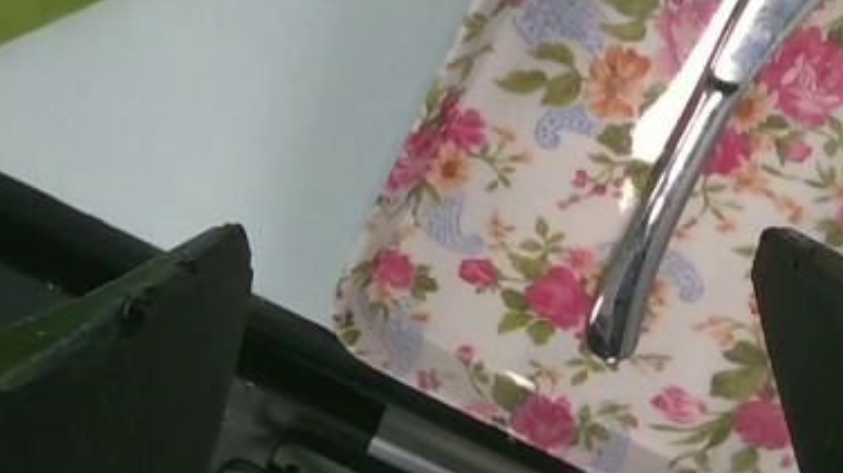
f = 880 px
Question: Will moving the gripper forward by 9 in overshoot the silver knife @ 765,1 at the fingertips? Yes or no?
Answer: Yes

Question: gripper needs to avoid the silver knife @ 765,1 — move left or right?
Answer: Left

